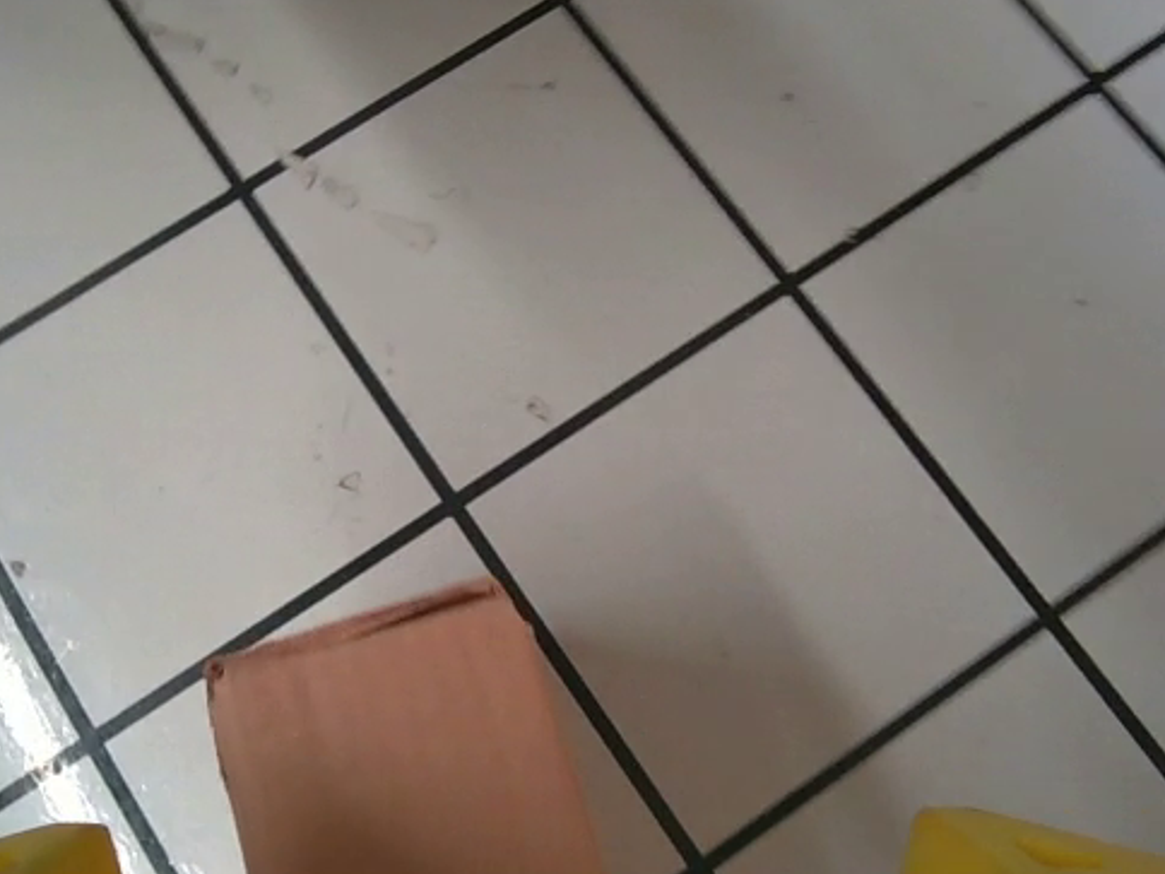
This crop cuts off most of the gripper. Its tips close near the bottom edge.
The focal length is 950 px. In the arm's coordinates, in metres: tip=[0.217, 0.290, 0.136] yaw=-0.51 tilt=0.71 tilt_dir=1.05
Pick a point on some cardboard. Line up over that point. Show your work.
Cardboard: pixel (376, 697)
Where the gripper would land: (505, 845)
Offset right in the image ≈ -0.015 m
Offset up in the image ≈ 0.018 m
Image right, in the arm's axes = (cos(yaw), sin(yaw)) = (cos(-0.51), sin(-0.51)) = (0.873, -0.488)
Image up, in the arm's axes = (-sin(yaw), cos(yaw)) = (0.488, 0.873)
Move = offset right · image right + offset up · image up = -0.015 · (0.873, -0.488) + 0.018 · (0.488, 0.873) = (-0.004, 0.023) m
Target = tip + move = (0.217, 0.290) + (-0.004, 0.023) = (0.213, 0.313) m
Distance to move = √((-0.004)² + 0.023²) = 0.023 m
Lined up to begin with (within 0.02 m)? 0.023 ≥ 0.02, so no
